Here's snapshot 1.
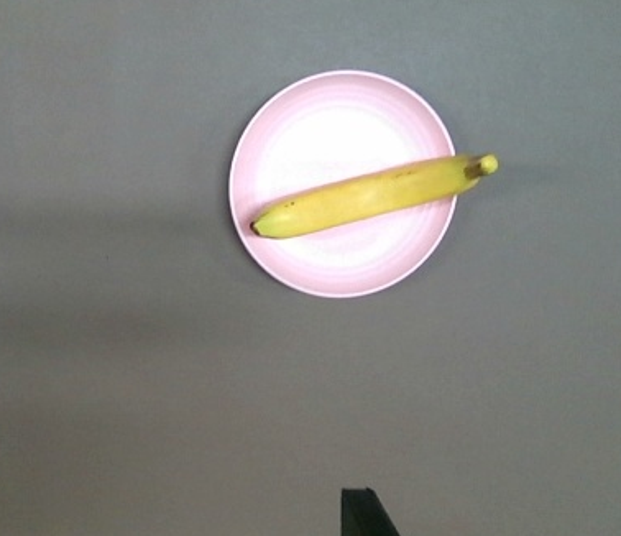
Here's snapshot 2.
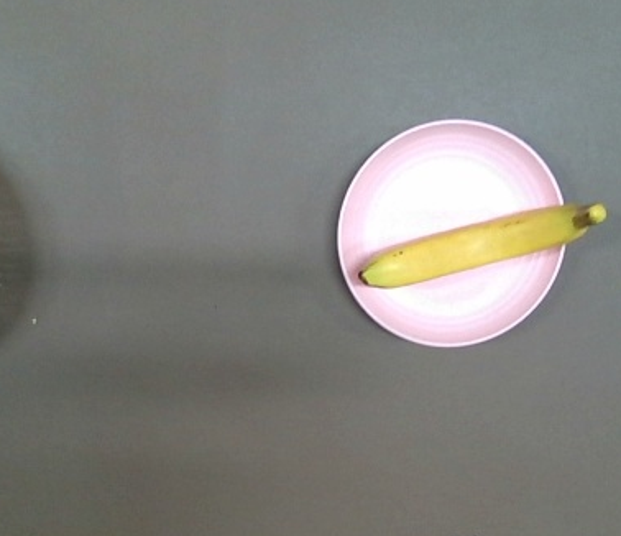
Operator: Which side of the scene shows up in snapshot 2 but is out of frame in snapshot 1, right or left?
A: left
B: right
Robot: A
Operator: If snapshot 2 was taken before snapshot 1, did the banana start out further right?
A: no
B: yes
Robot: B
